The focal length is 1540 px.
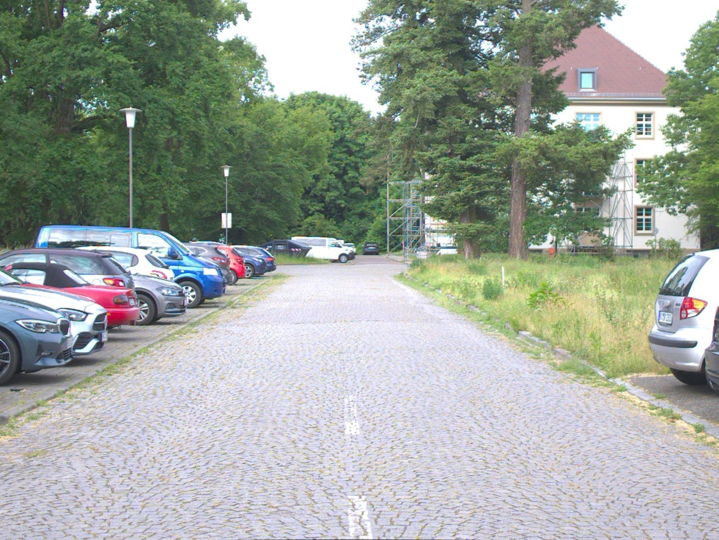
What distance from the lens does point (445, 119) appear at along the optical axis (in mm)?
77244

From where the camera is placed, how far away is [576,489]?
9.84 meters

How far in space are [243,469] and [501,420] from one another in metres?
3.64

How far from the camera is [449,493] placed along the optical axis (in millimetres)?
9570

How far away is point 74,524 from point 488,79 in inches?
2751

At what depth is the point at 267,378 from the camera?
1786 centimetres

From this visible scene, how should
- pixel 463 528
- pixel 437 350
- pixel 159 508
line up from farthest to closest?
1. pixel 437 350
2. pixel 159 508
3. pixel 463 528

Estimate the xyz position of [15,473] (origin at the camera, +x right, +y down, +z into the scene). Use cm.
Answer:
(-239, 141, 1071)

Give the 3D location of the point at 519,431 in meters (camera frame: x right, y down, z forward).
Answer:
(1.35, 1.35, 13.01)

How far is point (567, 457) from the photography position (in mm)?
11443

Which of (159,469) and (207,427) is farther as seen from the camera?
(207,427)

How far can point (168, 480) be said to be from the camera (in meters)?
10.4

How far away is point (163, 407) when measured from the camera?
48.7ft

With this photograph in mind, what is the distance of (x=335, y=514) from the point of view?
8.93 metres

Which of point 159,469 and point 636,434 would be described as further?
point 636,434

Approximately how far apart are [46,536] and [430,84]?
2725 inches

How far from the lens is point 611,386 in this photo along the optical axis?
17.5 metres

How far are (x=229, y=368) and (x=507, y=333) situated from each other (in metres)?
9.45

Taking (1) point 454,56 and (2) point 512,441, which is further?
(1) point 454,56

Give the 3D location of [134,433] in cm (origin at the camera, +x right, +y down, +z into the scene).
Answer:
(-188, 135, 1284)

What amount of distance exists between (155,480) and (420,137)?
6971 cm

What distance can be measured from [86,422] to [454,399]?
3686mm

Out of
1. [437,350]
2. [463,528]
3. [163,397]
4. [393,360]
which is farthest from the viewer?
[437,350]
